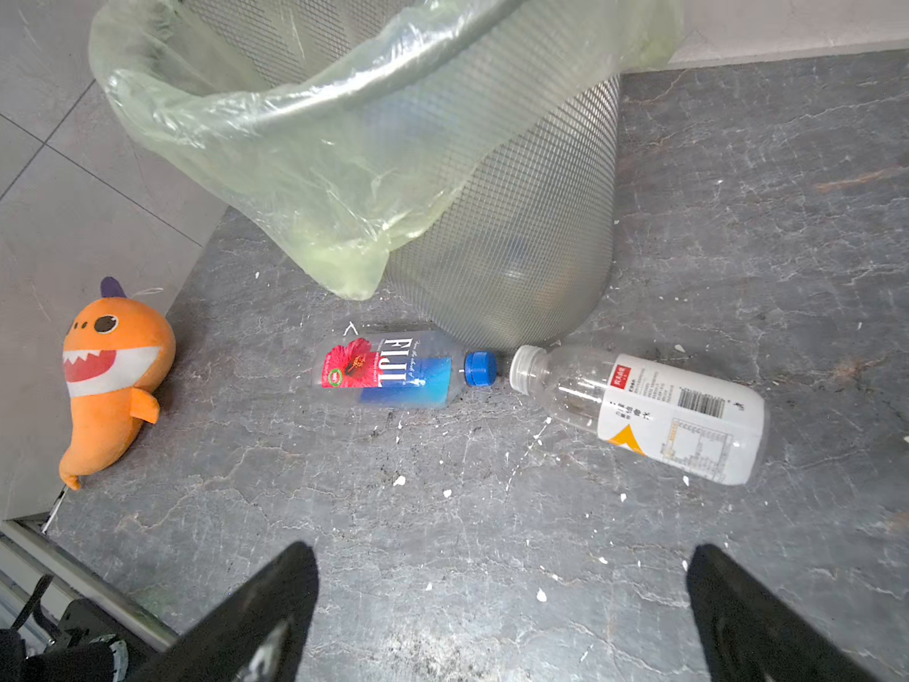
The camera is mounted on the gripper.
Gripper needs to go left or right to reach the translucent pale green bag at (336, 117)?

The lateral correction needed for the translucent pale green bag at (336, 117) is to the left.

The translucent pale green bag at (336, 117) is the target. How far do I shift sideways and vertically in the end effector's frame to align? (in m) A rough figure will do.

To line the gripper up with the translucent pale green bag at (336, 117) in its own frame, it should move 0.06m to the left and 0.09m up.

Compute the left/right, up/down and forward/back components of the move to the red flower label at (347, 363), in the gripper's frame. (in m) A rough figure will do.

The fingertips will meet the red flower label at (347, 363) after a gripper-frame move of 0.15m to the left, 0.09m down and 0.25m forward.

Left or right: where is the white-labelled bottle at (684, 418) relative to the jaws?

In this image, the white-labelled bottle at (684, 418) sits on the gripper's right.

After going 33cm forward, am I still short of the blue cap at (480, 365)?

No

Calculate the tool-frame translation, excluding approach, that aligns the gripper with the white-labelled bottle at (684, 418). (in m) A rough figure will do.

Aligning the claw with the white-labelled bottle at (684, 418) in the tool frame takes 0.12m to the right and 0.07m down.

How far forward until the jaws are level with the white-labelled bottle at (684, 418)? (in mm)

The forward distance from the fingertips along the approach axis to the white-labelled bottle at (684, 418) is 148mm.

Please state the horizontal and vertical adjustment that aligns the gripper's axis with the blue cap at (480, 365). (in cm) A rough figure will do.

To line the gripper up with the blue cap at (480, 365) in its own frame, it should move 3cm to the left and 8cm down.

